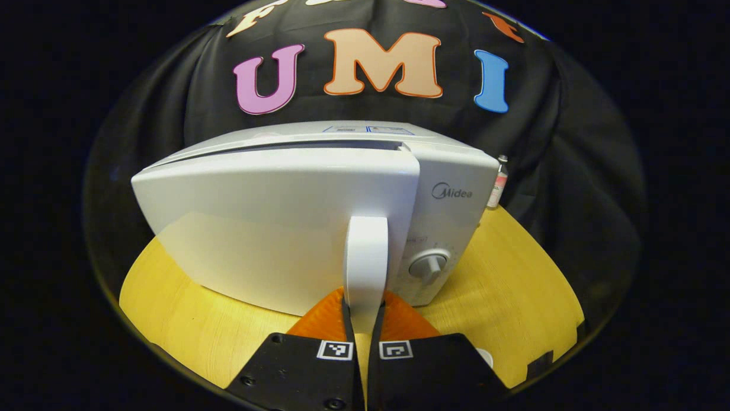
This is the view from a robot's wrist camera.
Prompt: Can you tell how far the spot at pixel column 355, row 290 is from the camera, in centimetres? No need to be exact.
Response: Its depth is about 10 centimetres.

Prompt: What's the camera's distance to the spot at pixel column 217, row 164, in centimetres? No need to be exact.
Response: About 9 centimetres from the camera.

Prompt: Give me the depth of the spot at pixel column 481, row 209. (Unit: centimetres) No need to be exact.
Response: The spot at pixel column 481, row 209 sits about 13 centimetres away.

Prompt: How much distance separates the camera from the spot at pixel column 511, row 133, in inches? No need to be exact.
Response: 18 inches or so.

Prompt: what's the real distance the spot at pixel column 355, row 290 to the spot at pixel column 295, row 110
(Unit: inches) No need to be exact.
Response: That's roughly 24 inches.

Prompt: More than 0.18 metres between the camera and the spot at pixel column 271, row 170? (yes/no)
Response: No.

